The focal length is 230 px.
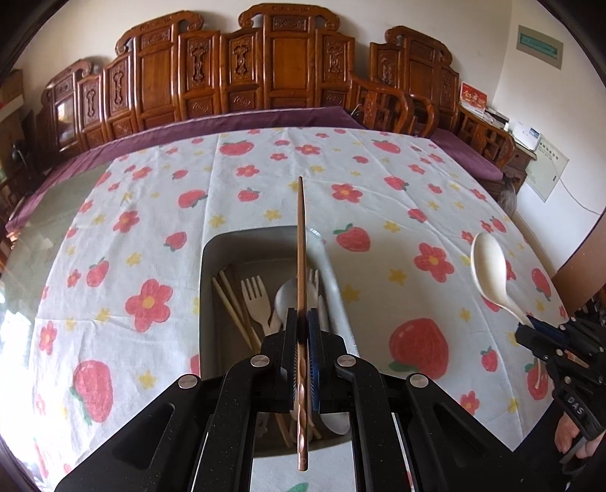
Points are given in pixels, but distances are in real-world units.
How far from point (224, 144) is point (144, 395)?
0.523 m

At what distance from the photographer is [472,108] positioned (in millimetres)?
1080

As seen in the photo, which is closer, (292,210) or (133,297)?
(133,297)

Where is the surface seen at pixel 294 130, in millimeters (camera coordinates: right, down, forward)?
(-21, -336, 552)

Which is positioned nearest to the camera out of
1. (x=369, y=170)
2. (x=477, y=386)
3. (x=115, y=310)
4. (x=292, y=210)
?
(x=477, y=386)

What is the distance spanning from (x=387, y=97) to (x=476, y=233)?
69.4 centimetres

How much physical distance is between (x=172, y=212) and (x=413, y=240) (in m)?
0.379

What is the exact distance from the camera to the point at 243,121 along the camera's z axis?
87.4 centimetres

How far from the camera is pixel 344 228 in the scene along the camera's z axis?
326mm

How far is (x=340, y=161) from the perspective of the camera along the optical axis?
17.81 inches

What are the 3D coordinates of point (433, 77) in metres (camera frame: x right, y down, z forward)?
(0.826, -1.143, 0.964)

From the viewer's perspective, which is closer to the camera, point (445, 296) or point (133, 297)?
point (133, 297)

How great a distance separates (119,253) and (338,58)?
1.302 m

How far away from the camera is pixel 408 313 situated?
248 millimetres

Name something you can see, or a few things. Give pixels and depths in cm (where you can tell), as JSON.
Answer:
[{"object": "grey utensil box", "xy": [206, 265], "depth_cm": 21.9}, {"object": "brown wooden chopstick", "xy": [301, 242]}]

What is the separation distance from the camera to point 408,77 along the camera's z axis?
0.973 metres

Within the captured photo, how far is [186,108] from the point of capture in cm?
91.2

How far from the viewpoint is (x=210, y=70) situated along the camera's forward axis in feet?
2.658
